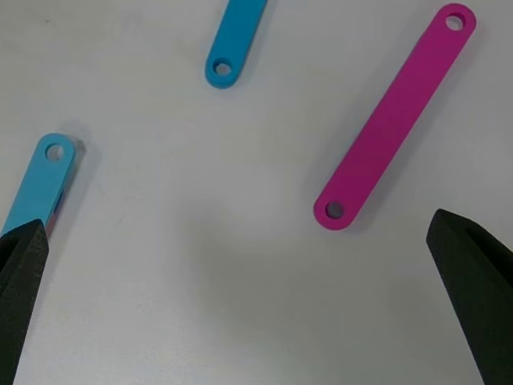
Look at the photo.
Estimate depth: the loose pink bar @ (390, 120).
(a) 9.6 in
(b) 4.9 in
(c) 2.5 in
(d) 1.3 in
(a) 9.6 in
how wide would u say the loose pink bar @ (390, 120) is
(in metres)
0.019 m.
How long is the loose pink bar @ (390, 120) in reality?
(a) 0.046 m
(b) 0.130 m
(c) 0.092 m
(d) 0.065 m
(b) 0.130 m
